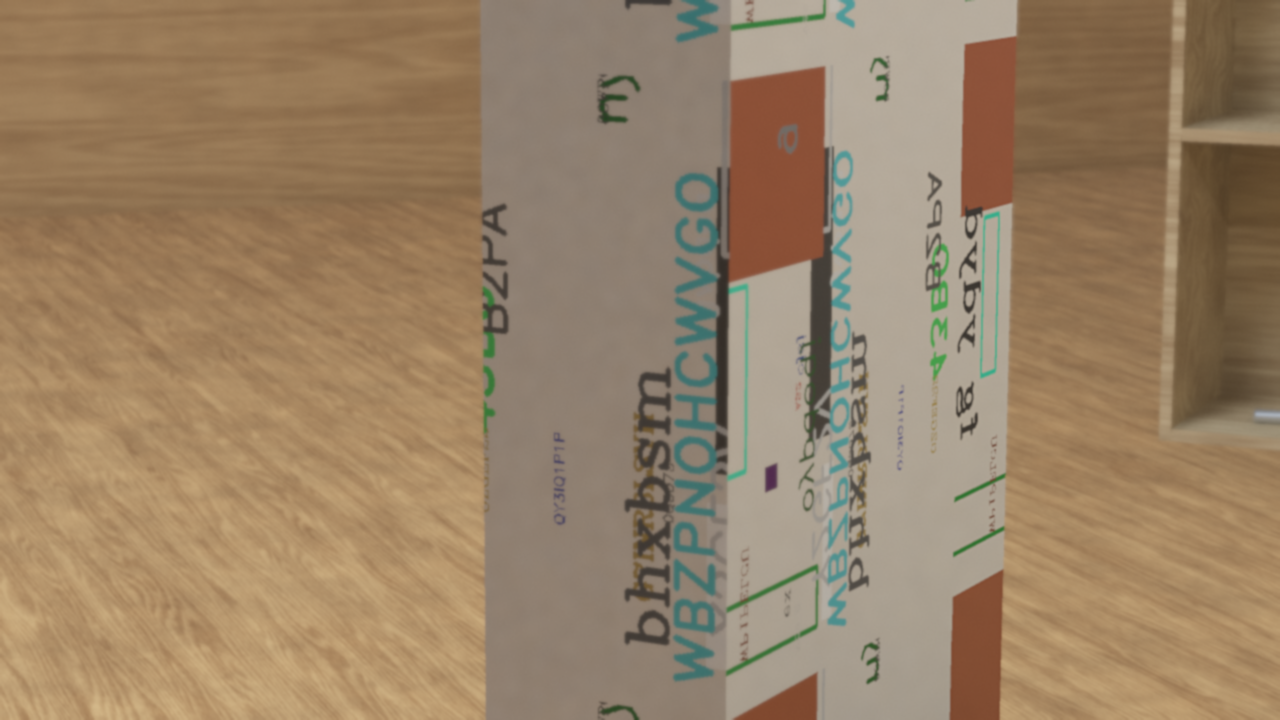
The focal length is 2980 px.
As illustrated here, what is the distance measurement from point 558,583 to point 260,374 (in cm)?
225.7

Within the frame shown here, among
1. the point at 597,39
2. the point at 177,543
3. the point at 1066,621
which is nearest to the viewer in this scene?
the point at 597,39

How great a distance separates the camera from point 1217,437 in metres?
2.355

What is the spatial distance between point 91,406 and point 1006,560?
0.881m

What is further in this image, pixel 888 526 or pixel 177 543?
pixel 177 543

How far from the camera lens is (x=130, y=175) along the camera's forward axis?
374.2 centimetres

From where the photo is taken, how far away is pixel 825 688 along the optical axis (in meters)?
0.435

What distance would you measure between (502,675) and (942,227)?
0.099 meters

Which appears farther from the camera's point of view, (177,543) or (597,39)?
(177,543)

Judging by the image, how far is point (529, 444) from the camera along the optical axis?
0.417 m

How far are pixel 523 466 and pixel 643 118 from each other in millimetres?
53

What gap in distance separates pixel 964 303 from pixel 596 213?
8.5 centimetres

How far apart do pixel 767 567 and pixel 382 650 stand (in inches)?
53.97

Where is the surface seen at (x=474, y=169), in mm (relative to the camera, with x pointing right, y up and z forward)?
(-217, 250, 3900)

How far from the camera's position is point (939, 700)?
1.553 feet

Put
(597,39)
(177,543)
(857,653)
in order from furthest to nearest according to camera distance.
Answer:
(177,543), (857,653), (597,39)

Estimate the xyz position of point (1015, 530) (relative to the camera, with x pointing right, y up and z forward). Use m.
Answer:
(0.261, -0.119, 2.071)

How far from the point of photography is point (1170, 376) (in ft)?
7.752

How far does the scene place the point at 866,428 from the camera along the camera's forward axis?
440mm

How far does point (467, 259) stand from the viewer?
10.999 feet

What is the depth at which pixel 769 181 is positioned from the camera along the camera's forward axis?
40.5 centimetres

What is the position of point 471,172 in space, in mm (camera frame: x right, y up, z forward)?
(-221, 246, 3899)

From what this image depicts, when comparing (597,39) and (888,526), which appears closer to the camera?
(597,39)
